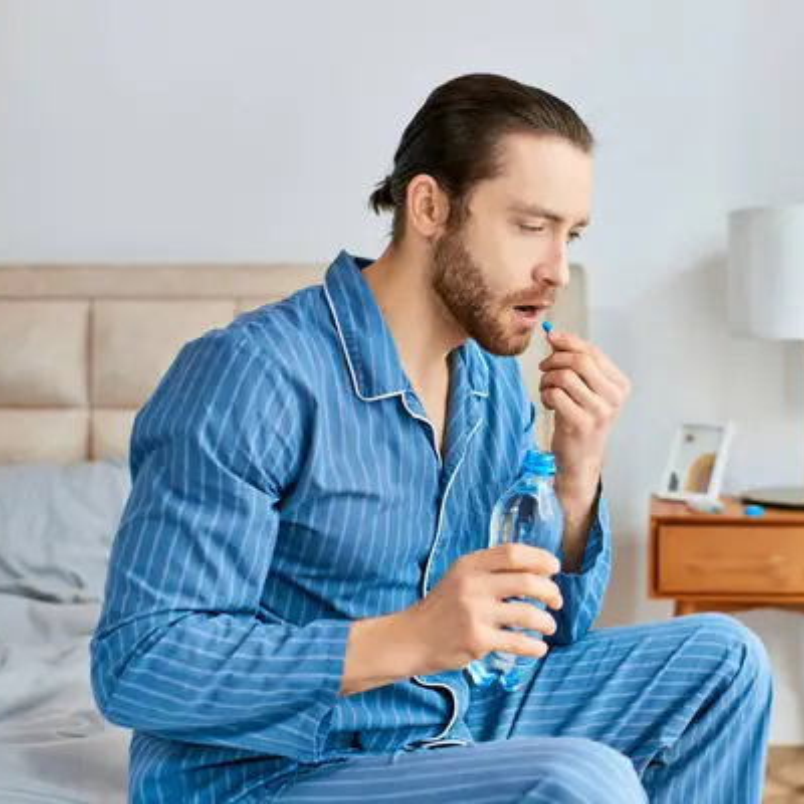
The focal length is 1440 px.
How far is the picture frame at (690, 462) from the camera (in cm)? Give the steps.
Edges: (702, 423), (685, 501)
True span ~ 16.7 cm
Span in pixels = sqrt((702 - 685)**2 + (501 - 423)**2) = 80 px
Depth = focal length * true span / span in pixels = 1440 * 16.7 / 80 = 300.6 cm
